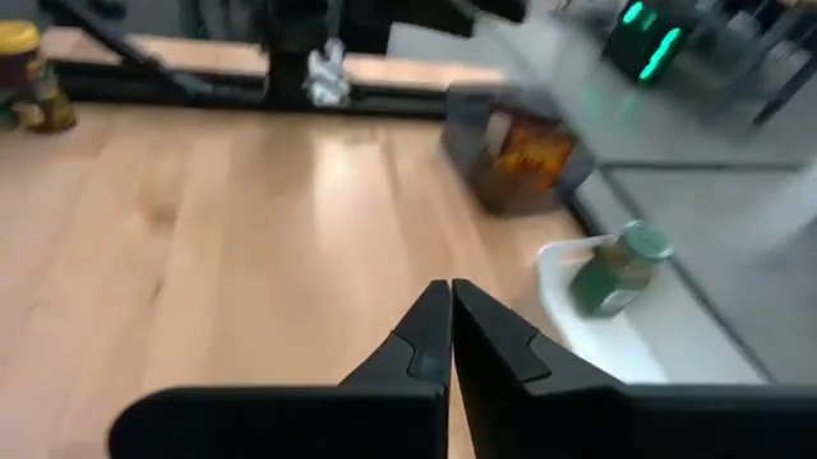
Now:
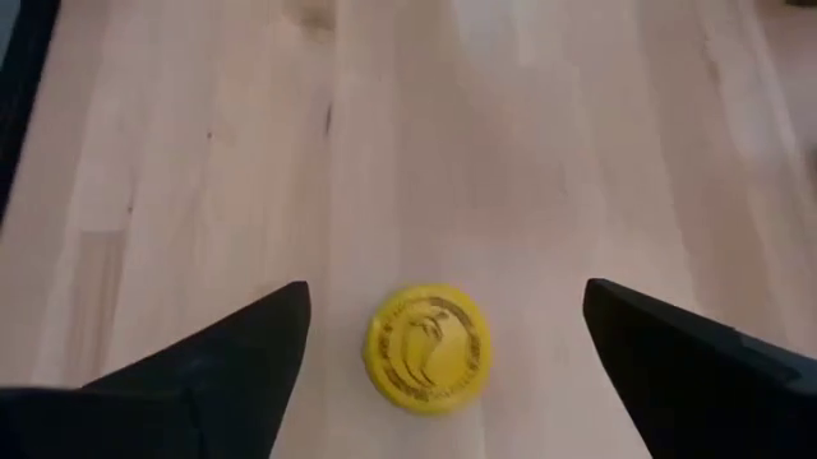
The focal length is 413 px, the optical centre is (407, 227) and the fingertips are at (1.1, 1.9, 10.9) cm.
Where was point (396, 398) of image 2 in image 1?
out of view
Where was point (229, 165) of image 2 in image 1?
[48, 334]
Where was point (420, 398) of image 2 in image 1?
out of view
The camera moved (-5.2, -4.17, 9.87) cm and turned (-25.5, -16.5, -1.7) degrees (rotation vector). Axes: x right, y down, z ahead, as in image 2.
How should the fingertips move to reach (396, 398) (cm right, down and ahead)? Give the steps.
In image 1: out of view, so can't triangulate
Depth by eye ≈ 14.9 cm
Right of the camera = (x - centre x) · depth / focal length = (396 - 407) · 14.9 / 413 = -0.4 cm
Down from the camera = (y - centre y) · depth / focal length = (398 - 227) · 14.9 / 413 = 6.2 cm
Offset = (right, down, depth) - fingertips = (-0.4, 6.2, 14.9) - (1.1, 1.9, 10.9) = (-1.5, 4.3, 4.0) cm
Between the fingers? no
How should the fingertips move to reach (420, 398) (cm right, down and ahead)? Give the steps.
In image 1: out of view, so can't triangulate
Depth by eye ≈ 14.8 cm
Right of the camera = (x - centre x) · depth / focal length = (420 - 407) · 14.8 / 413 = 0.5 cm
Down from the camera = (y - centre y) · depth / focal length = (398 - 227) · 14.8 / 413 = 6.1 cm
Offset = (right, down, depth) - fingertips = (0.5, 6.1, 14.8) - (1.1, 1.9, 10.9) = (-0.6, 4.2, 3.9) cm
Between the fingers? no
